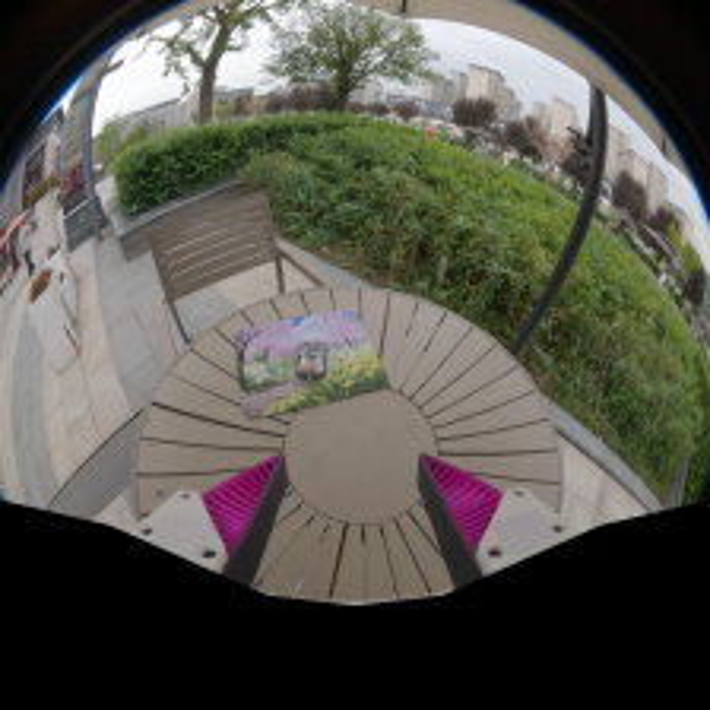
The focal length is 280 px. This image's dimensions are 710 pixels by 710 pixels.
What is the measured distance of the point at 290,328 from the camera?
0.583 meters

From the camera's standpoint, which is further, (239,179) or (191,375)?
(239,179)

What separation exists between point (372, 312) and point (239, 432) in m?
0.395

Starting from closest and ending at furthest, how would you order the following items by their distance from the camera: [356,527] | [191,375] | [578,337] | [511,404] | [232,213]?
1. [356,527]
2. [191,375]
3. [511,404]
4. [232,213]
5. [578,337]

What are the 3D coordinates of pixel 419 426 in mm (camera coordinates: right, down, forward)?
(113, 127, 467)

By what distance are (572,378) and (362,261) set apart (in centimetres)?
176.3

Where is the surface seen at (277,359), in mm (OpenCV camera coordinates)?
(-151, 11, 525)

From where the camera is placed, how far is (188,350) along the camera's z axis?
20.17 inches

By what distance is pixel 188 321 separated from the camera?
1.570 m

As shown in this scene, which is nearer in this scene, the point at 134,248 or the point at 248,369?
the point at 248,369

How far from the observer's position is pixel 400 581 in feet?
0.952

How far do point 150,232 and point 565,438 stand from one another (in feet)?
7.919

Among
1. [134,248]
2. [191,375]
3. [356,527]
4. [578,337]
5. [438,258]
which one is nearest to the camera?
[356,527]

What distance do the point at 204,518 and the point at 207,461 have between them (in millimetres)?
363

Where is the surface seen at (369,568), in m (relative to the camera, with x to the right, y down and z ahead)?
(0.020, 0.304, 0.304)

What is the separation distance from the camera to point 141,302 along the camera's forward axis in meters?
1.682

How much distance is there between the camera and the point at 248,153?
89.82 inches

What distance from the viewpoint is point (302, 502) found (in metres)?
0.365

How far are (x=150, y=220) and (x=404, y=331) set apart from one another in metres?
2.924

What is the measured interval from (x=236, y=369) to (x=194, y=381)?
0.290ft

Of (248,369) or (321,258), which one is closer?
(248,369)

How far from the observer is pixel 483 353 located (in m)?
0.597

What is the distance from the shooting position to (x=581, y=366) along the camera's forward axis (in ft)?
4.451
